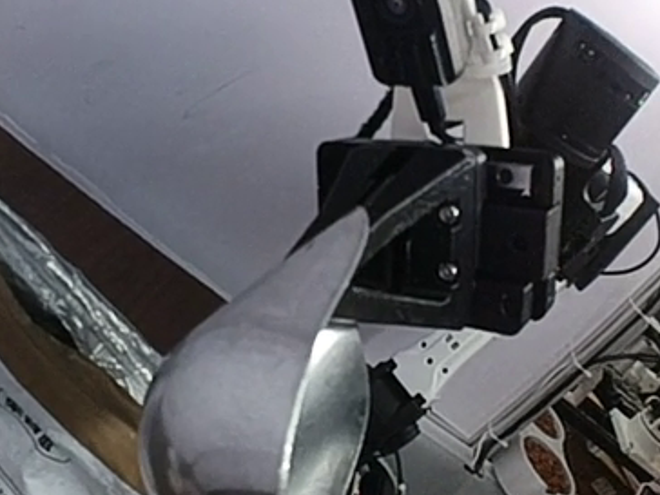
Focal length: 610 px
Give an estimate of the distance between the point at (548, 390) and the point at (28, 394). Answer in cm. Roughly is fine.
Answer:
77
Give the depth of the point at (184, 100) relative to the camera. Answer in cm. Roughly is fine.
Answer:
77
So how far away from us is the point at (541, 252) in this picture? Answer in cm. Roughly is fine.
Answer:
21
